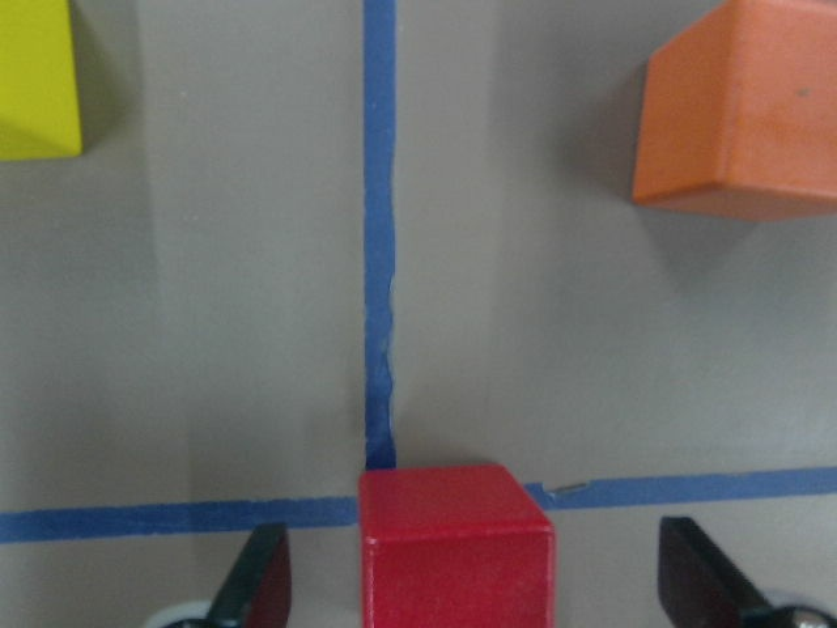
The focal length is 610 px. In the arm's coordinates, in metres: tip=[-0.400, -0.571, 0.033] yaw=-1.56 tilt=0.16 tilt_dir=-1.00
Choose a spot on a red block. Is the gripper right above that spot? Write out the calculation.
Red block: at (458, 542)
Going straight down, the gripper lands at: (469, 533)
Offset right in the image: about -0.004 m
Offset up in the image: about 0.001 m
Image right, in the arm's axes = (cos(yaw), sin(yaw)) = (cos(-1.56), sin(-1.56)) = (0.011, -1.000)
Image up, in the arm's axes = (-sin(yaw), cos(yaw)) = (1.000, 0.011)
Move = offset right * image right + offset up * image up = -0.004 * (0.011, -1.000) + 0.001 * (1.000, 0.011) = (0.001, 0.004) m
New position = tip + move = (-0.400, -0.571) + (0.001, 0.004) = (-0.399, -0.567) m
Distance to move = sqrt(0.001^2 + 0.004^2) = 0.004 m
Lined up (within 0.02 m)? 0.004 < 0.02, so yes
